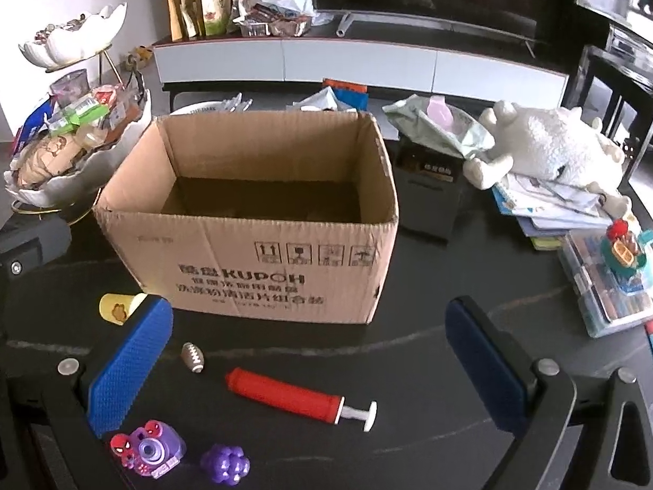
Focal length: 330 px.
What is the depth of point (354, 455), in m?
0.209
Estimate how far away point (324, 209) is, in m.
0.387
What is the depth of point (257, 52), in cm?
129.9
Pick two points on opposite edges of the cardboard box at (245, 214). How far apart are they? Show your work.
Physical size: about 20.2 cm
Edge pixels: (244, 316), (248, 112)
Size in pixels = sqrt((248 - 244)^2 + (316 - 112)^2) = 204 px
